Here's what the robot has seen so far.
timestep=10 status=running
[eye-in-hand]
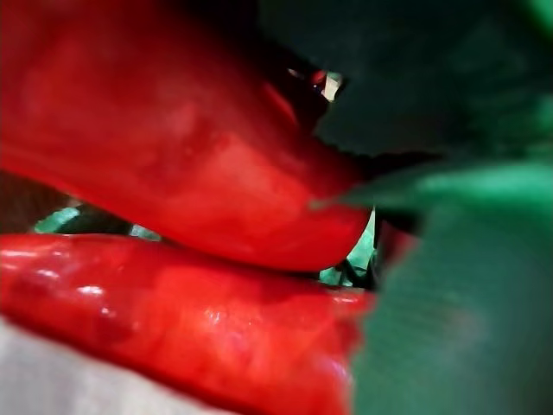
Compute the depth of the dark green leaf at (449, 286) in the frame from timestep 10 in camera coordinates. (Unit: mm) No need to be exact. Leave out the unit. 63
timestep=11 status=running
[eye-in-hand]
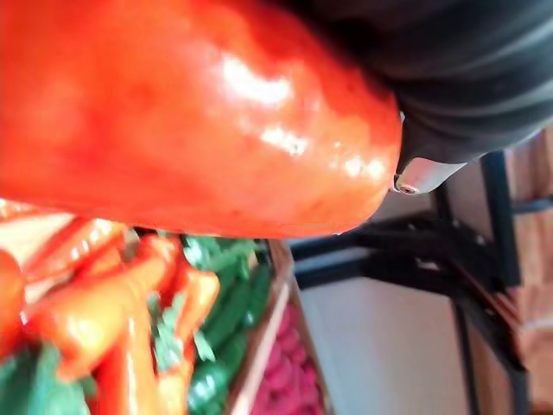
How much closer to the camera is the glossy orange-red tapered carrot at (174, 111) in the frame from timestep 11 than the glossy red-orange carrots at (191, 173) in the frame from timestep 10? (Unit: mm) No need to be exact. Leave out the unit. 26
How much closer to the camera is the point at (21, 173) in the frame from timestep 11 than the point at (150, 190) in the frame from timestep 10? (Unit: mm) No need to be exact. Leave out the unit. 27
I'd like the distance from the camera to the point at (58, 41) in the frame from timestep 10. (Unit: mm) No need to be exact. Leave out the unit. 62
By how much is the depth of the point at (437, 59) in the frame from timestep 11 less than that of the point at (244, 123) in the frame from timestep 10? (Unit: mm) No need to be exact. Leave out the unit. 24
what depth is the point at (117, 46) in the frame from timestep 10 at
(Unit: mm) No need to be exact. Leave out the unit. 65
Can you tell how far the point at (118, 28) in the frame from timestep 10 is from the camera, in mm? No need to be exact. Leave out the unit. 63
